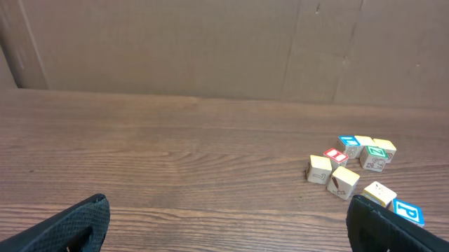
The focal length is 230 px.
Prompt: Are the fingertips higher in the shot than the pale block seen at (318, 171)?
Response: no

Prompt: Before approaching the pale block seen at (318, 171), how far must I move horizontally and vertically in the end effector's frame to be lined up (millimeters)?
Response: right 140mm; down 138mm

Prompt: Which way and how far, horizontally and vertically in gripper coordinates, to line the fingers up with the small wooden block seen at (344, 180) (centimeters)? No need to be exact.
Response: right 17cm; down 13cm

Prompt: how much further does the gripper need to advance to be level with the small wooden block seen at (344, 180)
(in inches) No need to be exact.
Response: about 7in

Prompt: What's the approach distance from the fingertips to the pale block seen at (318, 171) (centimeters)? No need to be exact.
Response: about 20cm

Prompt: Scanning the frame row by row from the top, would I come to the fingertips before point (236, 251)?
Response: yes

